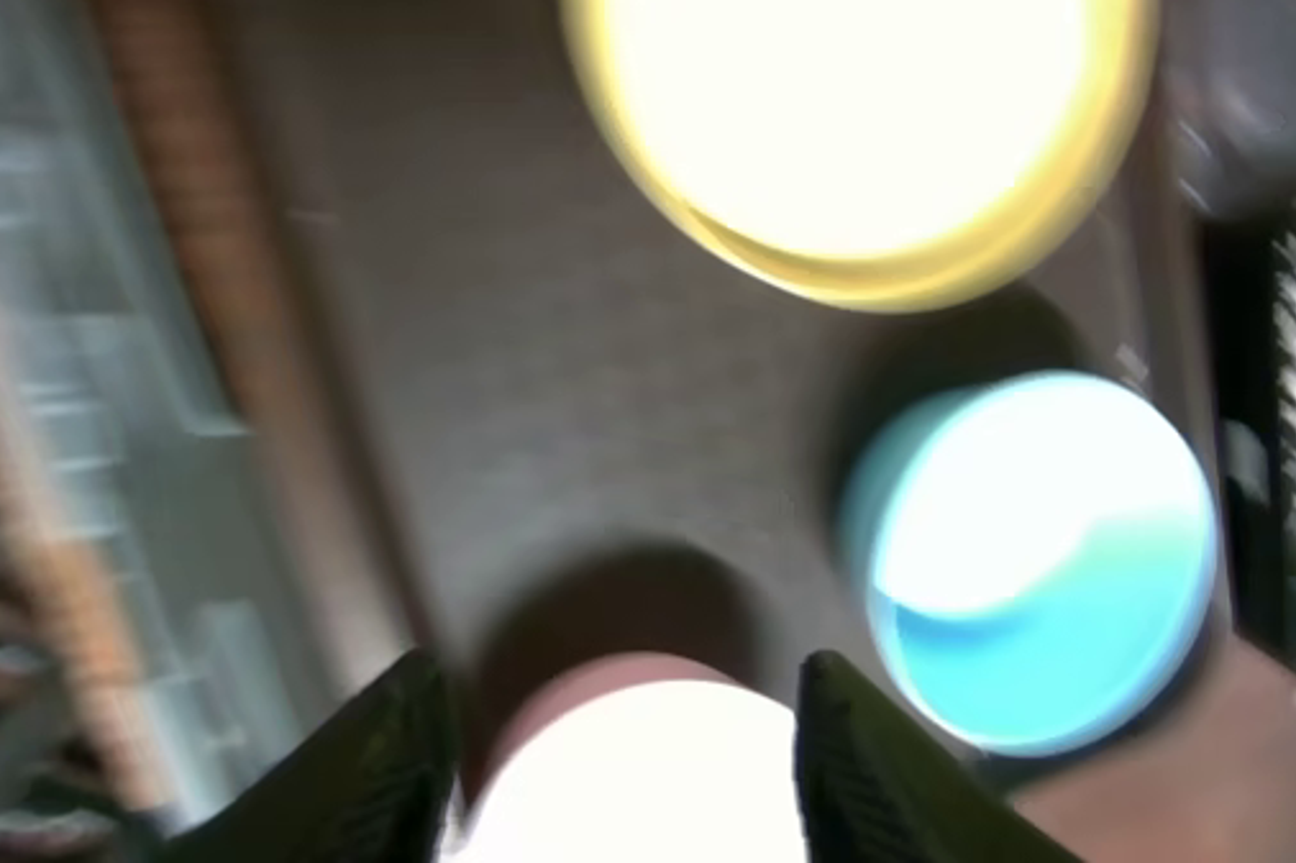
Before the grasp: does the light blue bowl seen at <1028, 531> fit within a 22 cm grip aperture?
Yes.

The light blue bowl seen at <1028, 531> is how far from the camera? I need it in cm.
30.7 cm.

